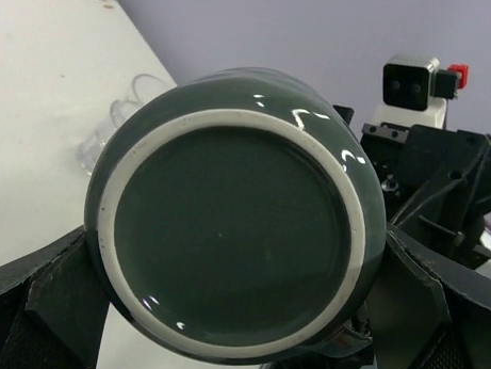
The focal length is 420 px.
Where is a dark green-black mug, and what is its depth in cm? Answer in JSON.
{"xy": [235, 217], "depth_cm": 10.3}
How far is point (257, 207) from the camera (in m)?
0.103
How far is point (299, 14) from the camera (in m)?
0.802
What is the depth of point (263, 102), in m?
0.096
